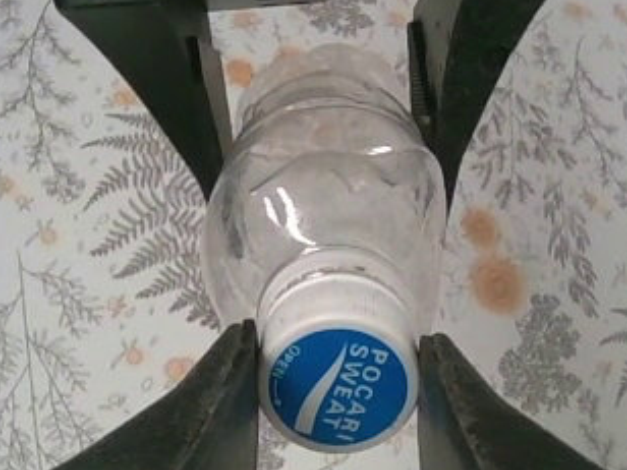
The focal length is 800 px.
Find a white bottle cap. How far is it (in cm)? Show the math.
Position in the image: (336, 373)
Opposite edges: (338, 251), (338, 452)
Span in the image = 452 - 251 = 201 px
Physical span ≈ 3.8 cm
Depth = focal length × physical span / span in the image = 800 × 3.8 / 201 = 15.1 cm
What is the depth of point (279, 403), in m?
0.142
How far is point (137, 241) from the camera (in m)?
0.489
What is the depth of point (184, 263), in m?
0.493
